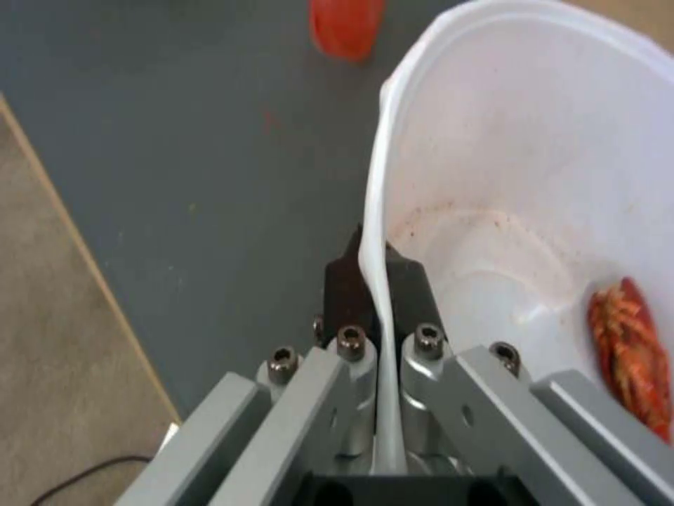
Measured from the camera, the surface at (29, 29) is 235 mm away.
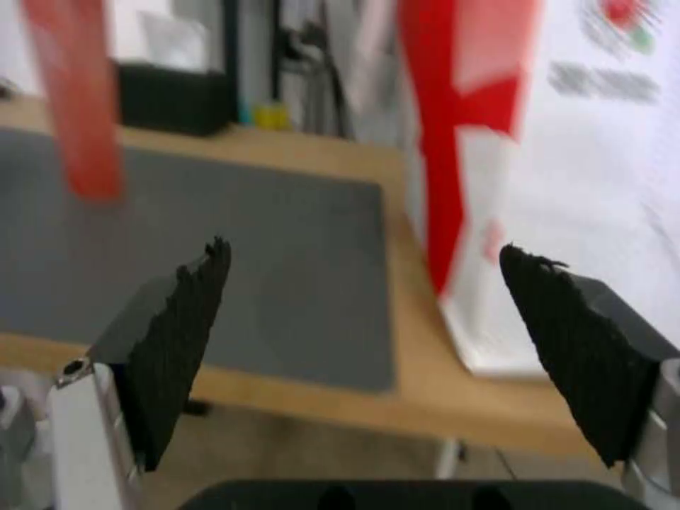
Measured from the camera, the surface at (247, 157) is 627 mm away.
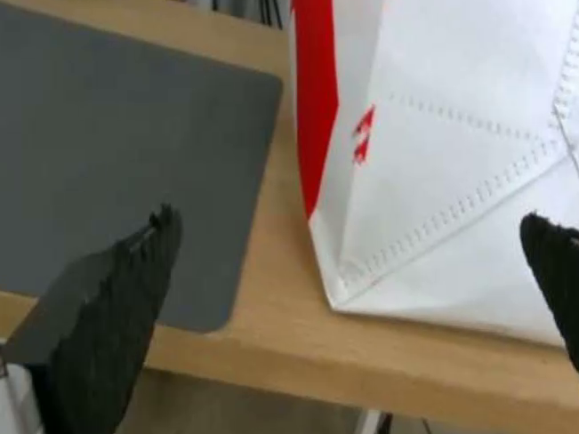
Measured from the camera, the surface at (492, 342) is 249 mm away.
